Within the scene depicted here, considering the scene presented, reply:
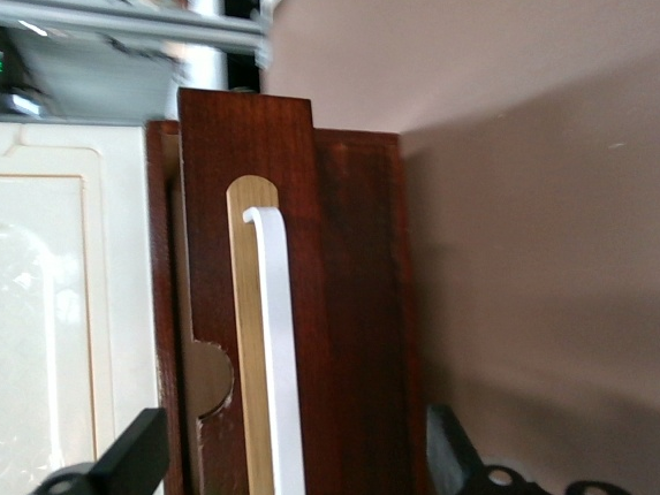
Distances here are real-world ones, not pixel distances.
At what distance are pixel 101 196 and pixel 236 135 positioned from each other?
0.115 m

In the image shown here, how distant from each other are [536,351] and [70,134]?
1.069ft

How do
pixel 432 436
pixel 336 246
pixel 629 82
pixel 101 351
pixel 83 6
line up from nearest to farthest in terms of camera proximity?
pixel 432 436, pixel 629 82, pixel 101 351, pixel 336 246, pixel 83 6

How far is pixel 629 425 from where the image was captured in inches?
8.11

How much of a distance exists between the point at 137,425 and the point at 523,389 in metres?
0.221

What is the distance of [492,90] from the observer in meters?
0.278

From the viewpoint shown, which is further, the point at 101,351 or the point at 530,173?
the point at 101,351

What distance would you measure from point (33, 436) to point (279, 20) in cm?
63.8

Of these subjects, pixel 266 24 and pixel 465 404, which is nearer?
pixel 465 404

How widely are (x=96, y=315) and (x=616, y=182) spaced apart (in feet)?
1.030

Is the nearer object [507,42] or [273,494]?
[273,494]

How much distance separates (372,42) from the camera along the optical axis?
419mm

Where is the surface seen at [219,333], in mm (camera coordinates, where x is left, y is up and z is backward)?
(62, -48, -249)

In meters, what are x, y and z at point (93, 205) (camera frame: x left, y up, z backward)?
(0.160, 0.029, -0.301)

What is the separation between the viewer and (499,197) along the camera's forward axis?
27.7cm

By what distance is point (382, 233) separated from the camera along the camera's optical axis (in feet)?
1.223

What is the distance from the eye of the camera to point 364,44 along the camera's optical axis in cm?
43.4

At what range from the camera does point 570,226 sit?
23.0 cm

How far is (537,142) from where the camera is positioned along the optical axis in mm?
247

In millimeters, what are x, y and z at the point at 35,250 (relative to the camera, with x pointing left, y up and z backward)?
(193, -2, -289)

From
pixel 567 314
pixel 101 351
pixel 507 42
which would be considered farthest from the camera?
pixel 101 351

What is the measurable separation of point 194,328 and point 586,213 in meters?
0.213

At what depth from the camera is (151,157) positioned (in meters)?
0.312
